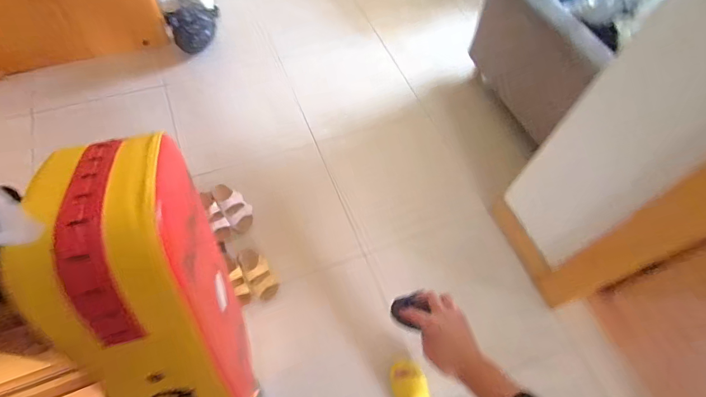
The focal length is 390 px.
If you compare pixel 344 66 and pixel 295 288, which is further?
pixel 344 66

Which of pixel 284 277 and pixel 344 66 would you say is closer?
pixel 284 277

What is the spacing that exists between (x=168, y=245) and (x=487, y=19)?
183.7cm

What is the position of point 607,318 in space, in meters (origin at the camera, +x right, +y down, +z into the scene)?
(1.018, 0.482, 1.550)

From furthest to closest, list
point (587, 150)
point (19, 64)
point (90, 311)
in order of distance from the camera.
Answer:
point (19, 64) → point (587, 150) → point (90, 311)

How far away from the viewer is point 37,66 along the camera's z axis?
1864 mm

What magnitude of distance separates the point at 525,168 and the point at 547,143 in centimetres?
13.2

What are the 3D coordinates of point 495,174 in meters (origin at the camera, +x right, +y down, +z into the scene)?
(0.602, -0.101, 1.641)

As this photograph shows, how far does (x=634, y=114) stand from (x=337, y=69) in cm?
142.5

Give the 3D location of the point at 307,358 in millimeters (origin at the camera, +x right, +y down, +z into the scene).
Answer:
(-144, 505, 1226)

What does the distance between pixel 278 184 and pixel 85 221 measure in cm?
138.7

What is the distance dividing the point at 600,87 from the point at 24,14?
2339mm

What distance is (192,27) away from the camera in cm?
193.7

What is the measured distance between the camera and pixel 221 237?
4.962ft

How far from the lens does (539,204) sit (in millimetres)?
1504

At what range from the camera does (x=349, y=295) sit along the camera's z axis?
1.436m

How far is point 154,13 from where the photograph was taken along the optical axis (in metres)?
1.920

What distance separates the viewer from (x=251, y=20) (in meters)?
2.327

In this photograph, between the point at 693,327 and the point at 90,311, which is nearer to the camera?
the point at 90,311

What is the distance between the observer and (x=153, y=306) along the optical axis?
0.304m

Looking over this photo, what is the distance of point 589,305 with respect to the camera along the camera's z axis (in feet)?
5.152

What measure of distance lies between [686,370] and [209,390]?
180.6cm

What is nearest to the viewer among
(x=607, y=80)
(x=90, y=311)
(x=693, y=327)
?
(x=90, y=311)
